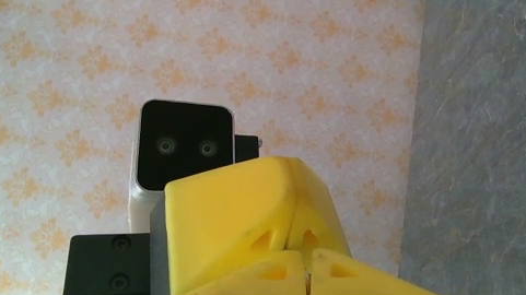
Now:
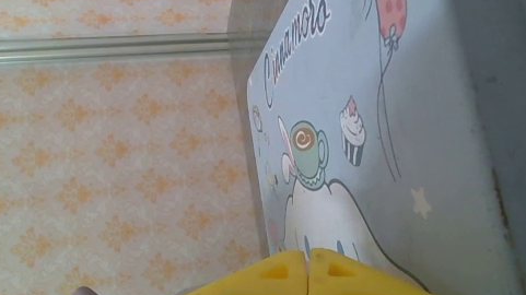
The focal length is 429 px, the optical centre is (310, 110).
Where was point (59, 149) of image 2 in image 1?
[238, 42]
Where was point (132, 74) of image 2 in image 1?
out of view
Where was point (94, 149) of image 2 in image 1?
[268, 51]
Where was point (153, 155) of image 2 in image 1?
[319, 74]
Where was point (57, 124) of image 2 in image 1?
[241, 17]
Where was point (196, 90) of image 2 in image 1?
[375, 21]
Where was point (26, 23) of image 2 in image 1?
out of view
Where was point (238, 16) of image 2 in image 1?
out of view
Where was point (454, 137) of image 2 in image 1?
out of view
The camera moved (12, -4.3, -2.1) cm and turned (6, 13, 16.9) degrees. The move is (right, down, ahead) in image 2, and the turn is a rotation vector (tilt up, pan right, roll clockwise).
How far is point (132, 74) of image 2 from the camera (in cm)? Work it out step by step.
Same point in image 1: out of view, so can't triangulate
Estimated depth: about 79.3 cm
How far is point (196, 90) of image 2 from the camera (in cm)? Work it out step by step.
Same point in image 1: (375, 21)
Lens distortion: small
With the camera's turn undone = (375, 21) rotated by (-6, -13, -16.9) degrees = (257, 66)
Shift in x = 257 - 196 = 61 px
Pixels from centre = 257 - 310 = -53 px
Depth = (focal length * move right - pixels from centre * move ahead) / shift = (429 * 12 - (-53) * (-2.1)) / 61 = (5148 - 111.3) / 61 = 5036.7 / 61 = 82.6 cm
